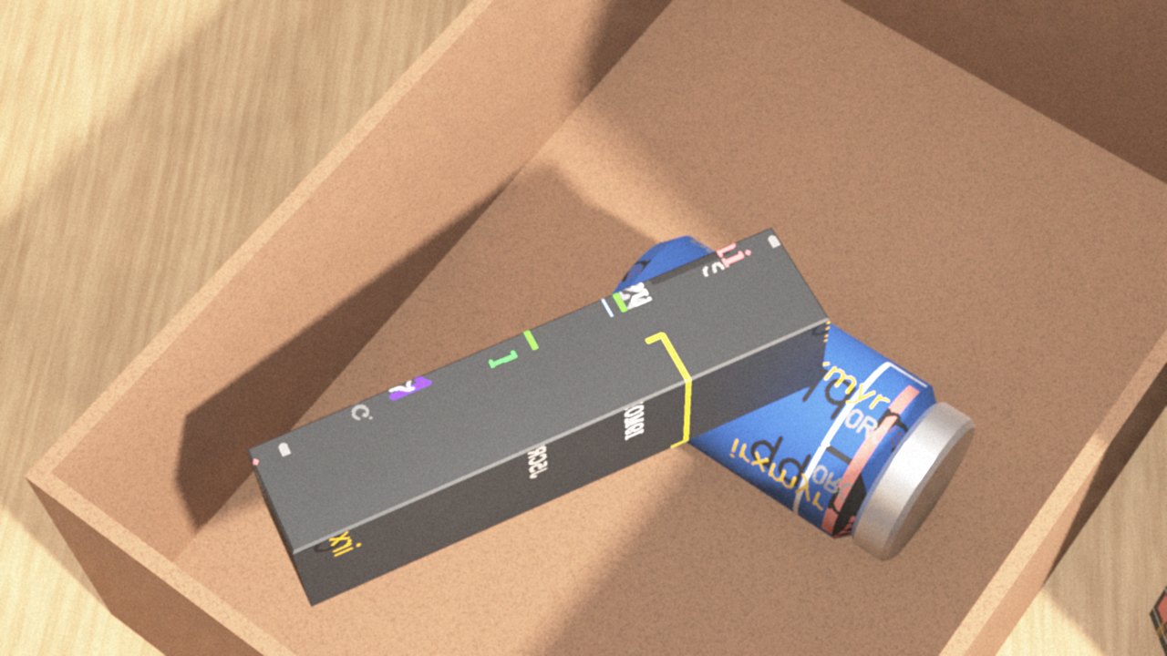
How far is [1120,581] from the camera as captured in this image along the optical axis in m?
0.743

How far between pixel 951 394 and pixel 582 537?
0.484 ft

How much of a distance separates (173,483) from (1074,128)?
1.230 feet

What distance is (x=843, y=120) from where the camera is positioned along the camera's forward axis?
32.82 inches

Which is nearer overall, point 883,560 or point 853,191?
point 883,560

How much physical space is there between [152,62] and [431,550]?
286 millimetres

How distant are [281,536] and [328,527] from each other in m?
0.035

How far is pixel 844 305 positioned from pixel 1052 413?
87mm

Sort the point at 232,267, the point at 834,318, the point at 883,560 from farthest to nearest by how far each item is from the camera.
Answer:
the point at 834,318 > the point at 883,560 > the point at 232,267

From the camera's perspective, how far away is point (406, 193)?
0.747m

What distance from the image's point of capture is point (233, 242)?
2.680 ft

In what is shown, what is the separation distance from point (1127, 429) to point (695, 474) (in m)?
0.164

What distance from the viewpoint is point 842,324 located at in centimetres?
79.0

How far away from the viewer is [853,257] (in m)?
0.804

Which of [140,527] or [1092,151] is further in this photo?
[1092,151]

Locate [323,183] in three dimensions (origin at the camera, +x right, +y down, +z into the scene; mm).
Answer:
(-85, -47, 688)

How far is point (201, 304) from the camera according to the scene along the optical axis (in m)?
0.667

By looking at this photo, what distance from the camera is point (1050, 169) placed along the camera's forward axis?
82.1 centimetres

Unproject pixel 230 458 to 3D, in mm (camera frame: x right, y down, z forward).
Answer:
(-125, 46, 744)

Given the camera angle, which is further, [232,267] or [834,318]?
[834,318]

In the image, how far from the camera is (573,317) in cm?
67.4

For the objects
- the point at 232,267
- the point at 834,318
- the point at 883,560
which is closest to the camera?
the point at 232,267

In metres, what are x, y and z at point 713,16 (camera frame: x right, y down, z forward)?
(0.053, -0.127, 0.859)
